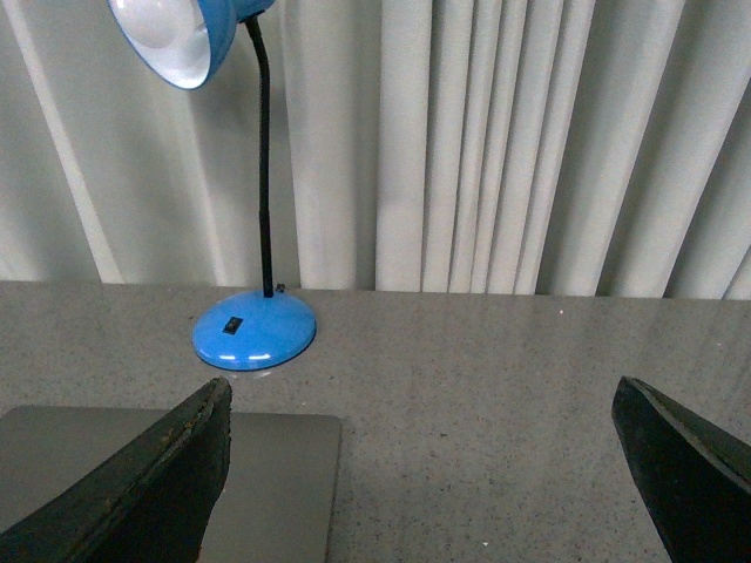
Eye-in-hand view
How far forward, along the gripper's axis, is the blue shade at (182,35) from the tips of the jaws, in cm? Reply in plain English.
The fingertips would draw level with the blue shade at (182,35) after a forward move of 33.5 cm.

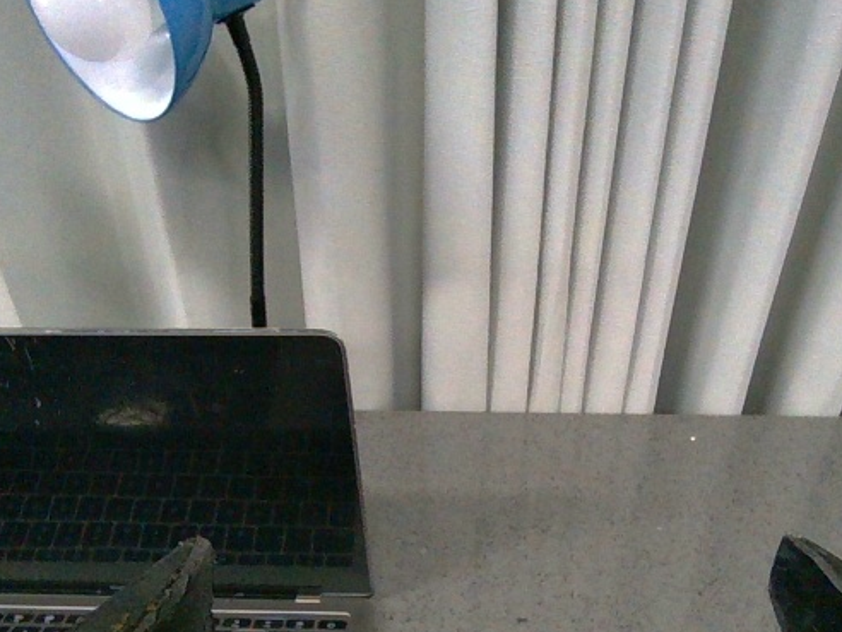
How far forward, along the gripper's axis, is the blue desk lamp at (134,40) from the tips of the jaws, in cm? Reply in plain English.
The fingertips would draw level with the blue desk lamp at (134,40) after a forward move of 33.2 cm.

